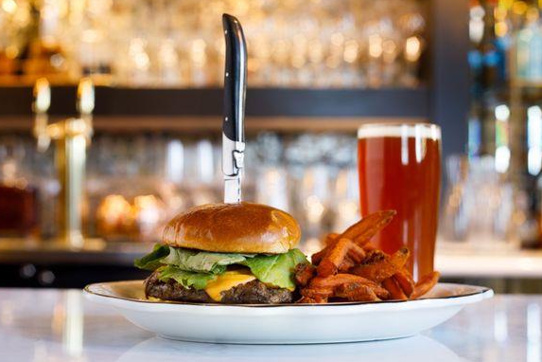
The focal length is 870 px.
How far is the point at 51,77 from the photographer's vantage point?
126 inches

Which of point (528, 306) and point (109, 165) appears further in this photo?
point (109, 165)

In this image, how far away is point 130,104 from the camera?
10.0ft

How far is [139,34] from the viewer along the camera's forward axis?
3.27m

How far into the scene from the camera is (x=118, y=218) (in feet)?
10.2

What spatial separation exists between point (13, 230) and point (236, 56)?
2529 millimetres

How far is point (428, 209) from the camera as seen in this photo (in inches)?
40.8

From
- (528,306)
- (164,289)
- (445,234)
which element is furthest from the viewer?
(445,234)

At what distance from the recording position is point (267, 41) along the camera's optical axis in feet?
10.5

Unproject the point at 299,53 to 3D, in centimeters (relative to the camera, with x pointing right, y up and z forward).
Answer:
(10, 47, 320)

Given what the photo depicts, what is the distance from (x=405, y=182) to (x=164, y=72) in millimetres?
2259

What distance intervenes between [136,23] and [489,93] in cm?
136

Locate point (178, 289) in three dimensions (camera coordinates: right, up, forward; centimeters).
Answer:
(-8, -9, 76)

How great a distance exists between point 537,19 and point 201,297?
9.48 feet

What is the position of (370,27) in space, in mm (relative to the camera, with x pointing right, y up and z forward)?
(372, 576, 3278)

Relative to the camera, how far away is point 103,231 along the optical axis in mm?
3104

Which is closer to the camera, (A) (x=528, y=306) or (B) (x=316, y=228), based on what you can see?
(A) (x=528, y=306)

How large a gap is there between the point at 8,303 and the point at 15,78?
7.60 ft

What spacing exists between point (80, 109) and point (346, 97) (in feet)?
3.05

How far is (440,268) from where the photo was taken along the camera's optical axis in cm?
238

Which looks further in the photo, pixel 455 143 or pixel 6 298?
pixel 455 143

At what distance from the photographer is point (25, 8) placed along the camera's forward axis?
331cm

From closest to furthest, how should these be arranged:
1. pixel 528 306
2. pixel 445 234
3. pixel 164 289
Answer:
pixel 164 289
pixel 528 306
pixel 445 234
